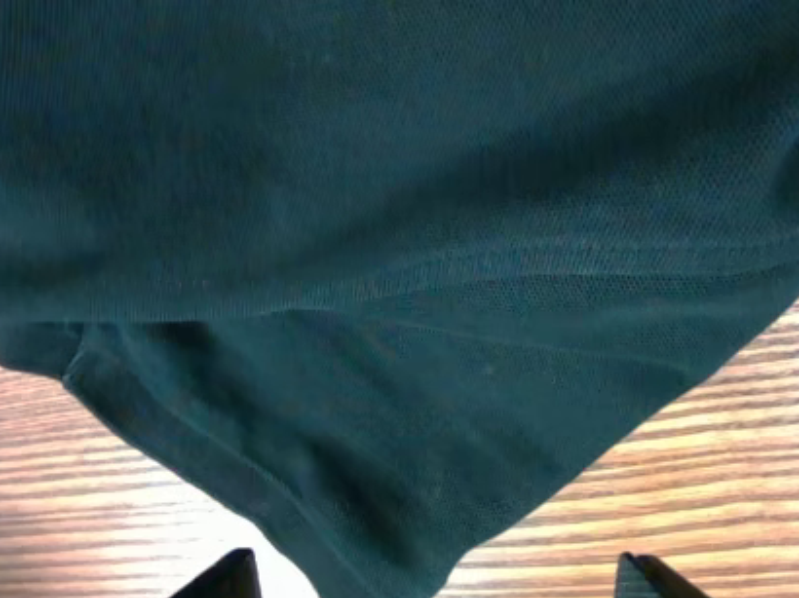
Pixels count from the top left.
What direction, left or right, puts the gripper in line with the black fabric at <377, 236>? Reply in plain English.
Horizontally, the black fabric at <377, 236> is offset from the gripper to the left.
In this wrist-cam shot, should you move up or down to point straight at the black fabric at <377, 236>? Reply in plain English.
As shown by the wrist cam, the gripper reaches the black fabric at <377, 236> in aim by moving up.
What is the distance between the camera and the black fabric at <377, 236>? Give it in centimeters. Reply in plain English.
The photo places the black fabric at <377, 236> at a depth of 13.6 cm.
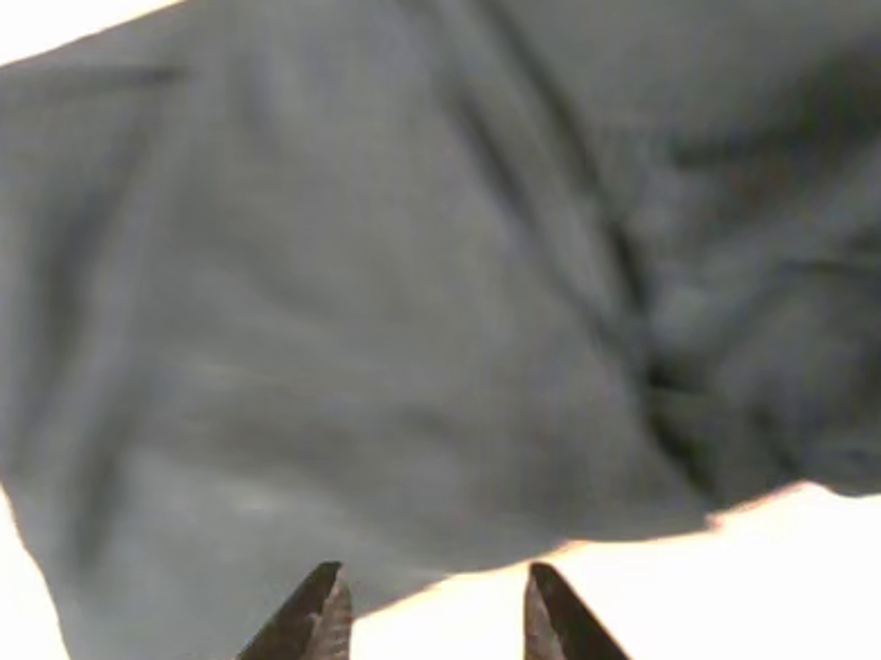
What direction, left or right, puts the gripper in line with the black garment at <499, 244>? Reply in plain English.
Horizontally, the black garment is offset from the gripper to the right.
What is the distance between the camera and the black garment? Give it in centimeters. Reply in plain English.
The photo places the black garment at a depth of 20.4 cm.
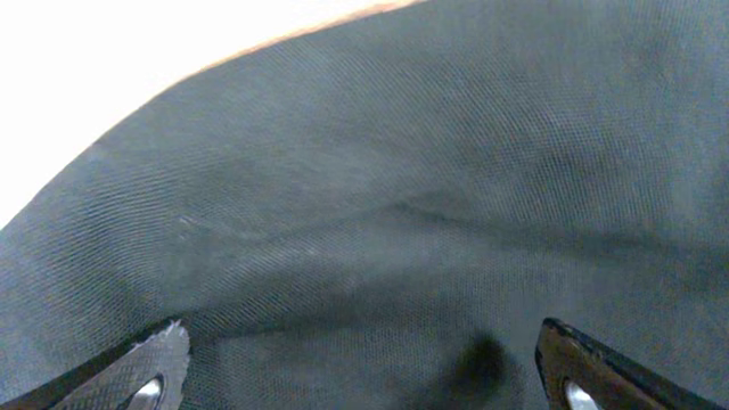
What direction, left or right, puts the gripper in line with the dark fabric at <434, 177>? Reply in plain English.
Horizontally, the dark fabric is offset from the gripper to the right.
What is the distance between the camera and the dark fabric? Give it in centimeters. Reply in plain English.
The photo places the dark fabric at a depth of 11.2 cm.
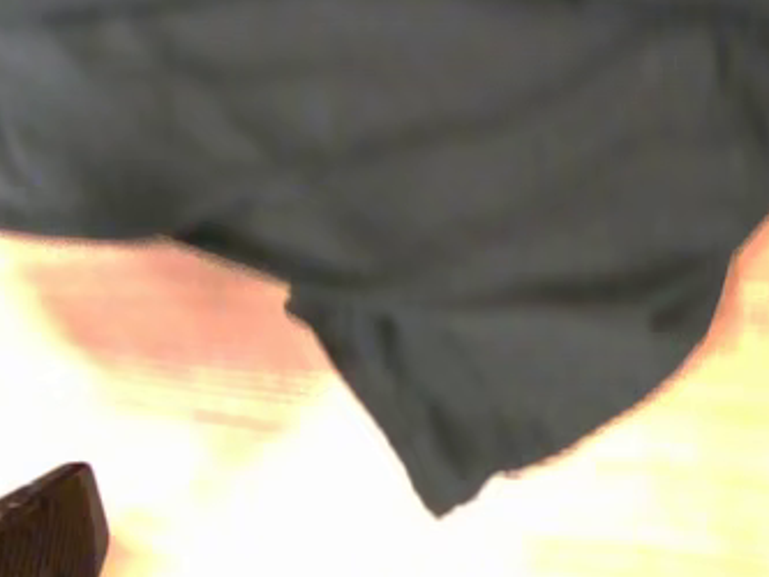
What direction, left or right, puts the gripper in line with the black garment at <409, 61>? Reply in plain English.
Horizontally, the black garment at <409, 61> is offset from the gripper to the left.
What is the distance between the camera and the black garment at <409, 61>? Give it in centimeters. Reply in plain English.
The photo places the black garment at <409, 61> at a depth of 35.9 cm.
